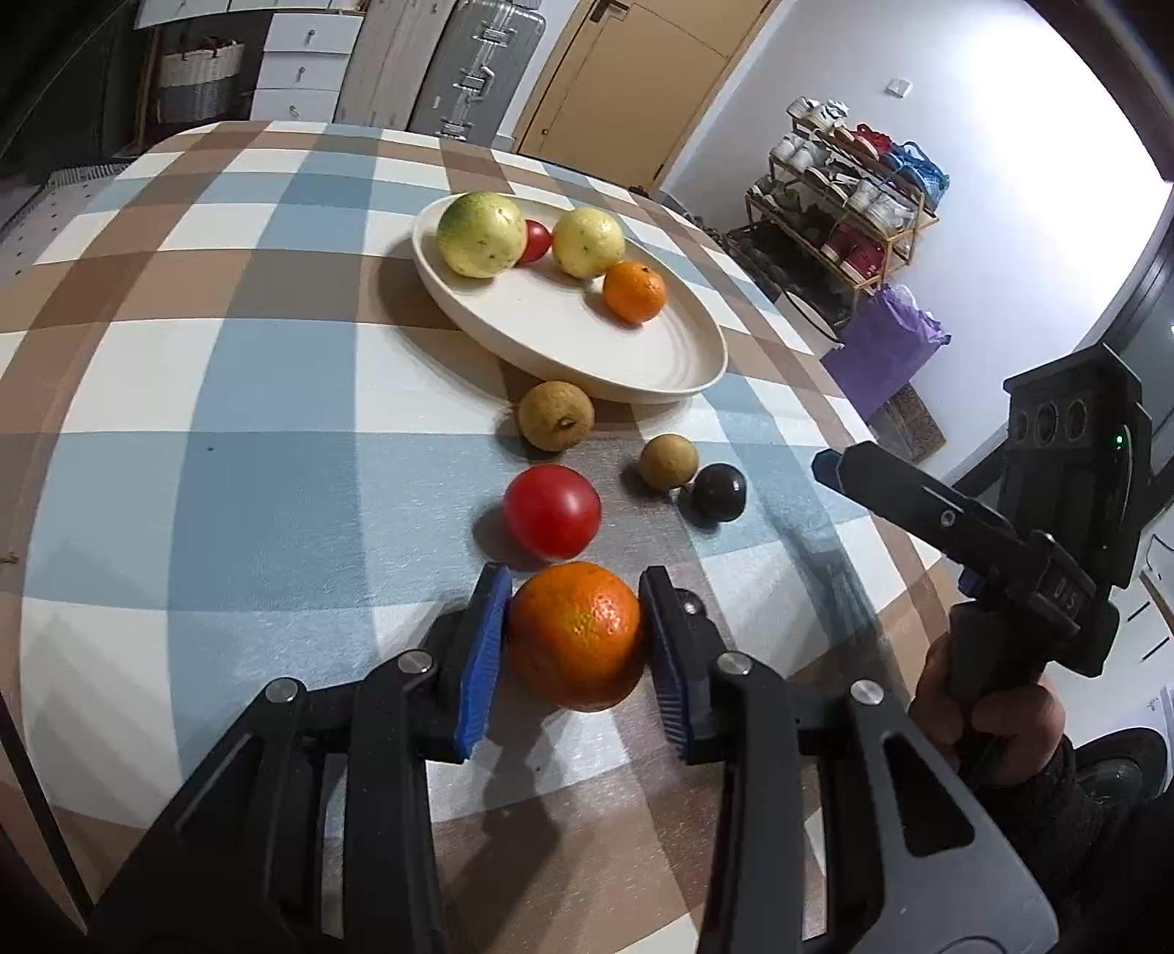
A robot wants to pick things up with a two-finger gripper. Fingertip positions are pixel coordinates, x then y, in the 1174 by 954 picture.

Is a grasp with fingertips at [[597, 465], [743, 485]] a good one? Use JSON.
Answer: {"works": true}

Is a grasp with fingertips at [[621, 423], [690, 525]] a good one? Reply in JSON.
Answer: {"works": false, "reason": "blocked"}

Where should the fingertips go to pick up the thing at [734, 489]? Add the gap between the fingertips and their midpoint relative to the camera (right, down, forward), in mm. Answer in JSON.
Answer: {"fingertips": [[698, 541], [706, 460]], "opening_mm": 52, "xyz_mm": [59, 17, 202]}

